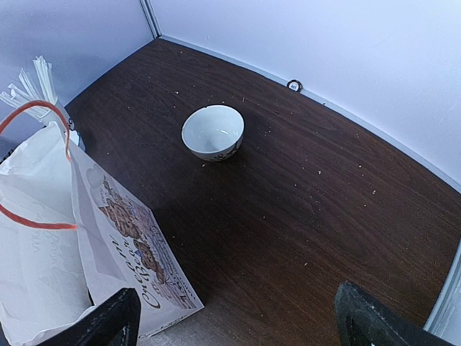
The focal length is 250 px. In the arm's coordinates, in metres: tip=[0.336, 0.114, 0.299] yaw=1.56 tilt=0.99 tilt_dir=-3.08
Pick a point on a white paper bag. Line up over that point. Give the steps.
White paper bag: at (119, 244)
Spot straight below the gripper: (258, 308)
Error right in the picture ≈ -0.129 m
Error up in the picture ≈ 0.054 m
Picture right, in the arm's axes = (cos(yaw), sin(yaw)) = (cos(1.56), sin(1.56)) = (0.011, 1.000)
Picture up, in the arm's axes = (-sin(yaw), cos(yaw)) = (-1.000, 0.011)
Move = error right * picture right + error up * picture up = -0.129 * (0.011, 1.000) + 0.054 * (-1.000, 0.011) = (-0.055, -0.128) m
Goal = tip + move = (0.336, 0.114) + (-0.055, -0.128) = (0.281, -0.014) m
Distance to move = sqrt((-0.055)^2 + (-0.128)^2) = 0.139 m
Lined up before moving (within 0.02 m)? 0.139 >= 0.02, so no
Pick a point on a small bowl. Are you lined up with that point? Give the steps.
Small bowl: at (212, 135)
Spot straight below the gripper: (258, 308)
Error right in the picture ≈ -0.077 m
Error up in the picture ≈ 0.327 m
Picture right, in the arm's axes = (cos(yaw), sin(yaw)) = (cos(1.56), sin(1.56)) = (0.011, 1.000)
Picture up, in the arm's axes = (-sin(yaw), cos(yaw)) = (-1.000, 0.011)
Move = error right * picture right + error up * picture up = -0.077 * (0.011, 1.000) + 0.327 * (-1.000, 0.011) = (-0.328, -0.073) m
Goal = tip + move = (0.336, 0.114) + (-0.328, -0.073) = (0.008, 0.041) m
Distance to move = sqrt((-0.328)^2 + (-0.073)^2) = 0.336 m
Lined up (within 0.02 m)? 0.336 >= 0.02, so no
